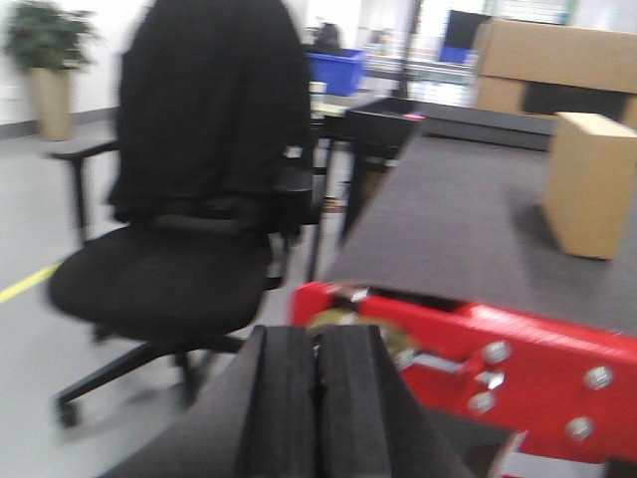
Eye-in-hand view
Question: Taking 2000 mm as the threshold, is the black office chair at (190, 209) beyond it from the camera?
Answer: No

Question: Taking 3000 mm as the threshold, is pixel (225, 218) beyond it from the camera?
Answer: No

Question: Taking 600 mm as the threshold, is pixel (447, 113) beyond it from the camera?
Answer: Yes

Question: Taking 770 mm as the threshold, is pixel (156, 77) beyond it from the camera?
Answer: Yes

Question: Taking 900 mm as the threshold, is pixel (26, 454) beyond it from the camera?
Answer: Yes

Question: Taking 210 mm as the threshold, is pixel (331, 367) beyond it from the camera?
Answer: No

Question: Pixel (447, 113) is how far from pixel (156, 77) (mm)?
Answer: 704 mm

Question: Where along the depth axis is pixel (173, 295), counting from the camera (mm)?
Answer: 1057 mm

